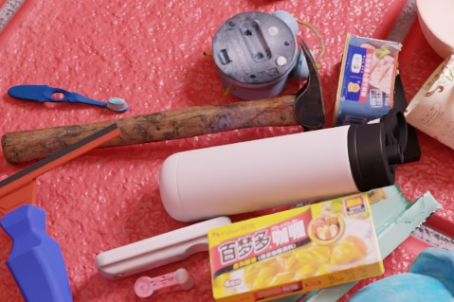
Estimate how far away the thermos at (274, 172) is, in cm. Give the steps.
Edge pixels: (159, 193), (418, 141)
Physical size across the view ≈ 25.4 cm
Size in the image = √((418 - 159)² + (193 - 141)²) = 264 px
Focal length ≈ 870 px
Distance = focal length × physical size / size in the image = 870 × 25.4 / 264 = 83.7 cm
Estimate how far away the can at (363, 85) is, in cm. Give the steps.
Edge pixels: (373, 38), (361, 123)
Physical size across the view ≈ 8.8 cm
Size in the image = √((373 - 361)² + (123 - 38)²) = 86 px
Distance = focal length × physical size / size in the image = 870 × 8.8 / 86 = 89.0 cm
